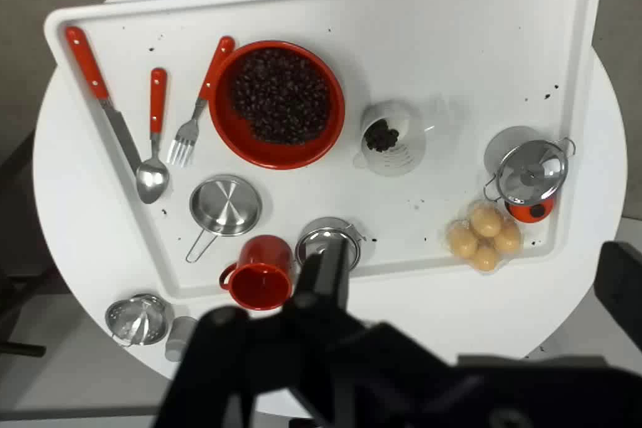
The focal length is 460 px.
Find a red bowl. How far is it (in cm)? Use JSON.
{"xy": [260, 151], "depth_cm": 59.4}
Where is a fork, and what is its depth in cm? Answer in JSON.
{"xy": [188, 129], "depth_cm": 60.8}
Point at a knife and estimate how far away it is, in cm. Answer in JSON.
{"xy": [113, 117], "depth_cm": 59.3}
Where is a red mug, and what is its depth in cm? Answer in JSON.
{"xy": [266, 253], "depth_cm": 65.5}
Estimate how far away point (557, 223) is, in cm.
69.1
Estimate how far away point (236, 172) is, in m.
0.646
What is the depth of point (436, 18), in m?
0.557
